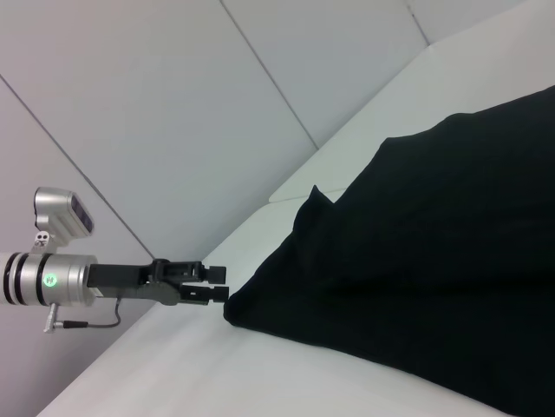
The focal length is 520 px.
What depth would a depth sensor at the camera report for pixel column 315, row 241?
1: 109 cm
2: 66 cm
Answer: 2
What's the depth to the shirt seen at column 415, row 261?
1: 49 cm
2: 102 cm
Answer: 1
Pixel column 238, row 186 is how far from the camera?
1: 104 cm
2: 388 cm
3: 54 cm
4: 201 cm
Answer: 1
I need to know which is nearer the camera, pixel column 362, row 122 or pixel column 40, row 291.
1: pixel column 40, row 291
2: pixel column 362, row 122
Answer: 1
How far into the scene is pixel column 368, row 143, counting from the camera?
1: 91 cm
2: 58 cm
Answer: 1
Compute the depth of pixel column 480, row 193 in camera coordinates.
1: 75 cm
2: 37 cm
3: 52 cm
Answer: 3
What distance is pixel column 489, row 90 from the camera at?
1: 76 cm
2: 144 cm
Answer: 1
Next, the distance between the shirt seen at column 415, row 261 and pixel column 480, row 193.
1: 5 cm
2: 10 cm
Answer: 2
